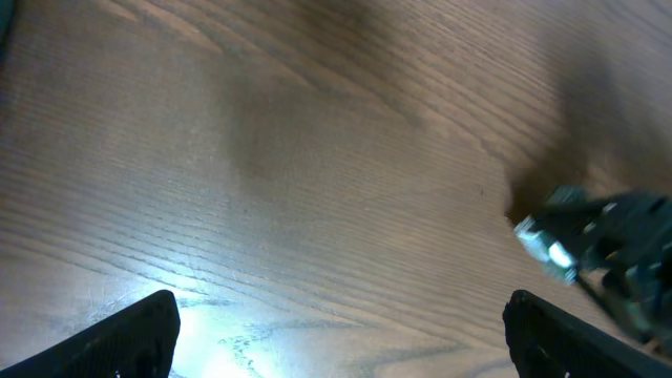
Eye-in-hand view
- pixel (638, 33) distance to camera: 39 cm
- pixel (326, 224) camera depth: 28 cm
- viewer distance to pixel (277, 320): 27 cm
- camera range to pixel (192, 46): 25 cm
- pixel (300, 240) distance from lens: 28 cm
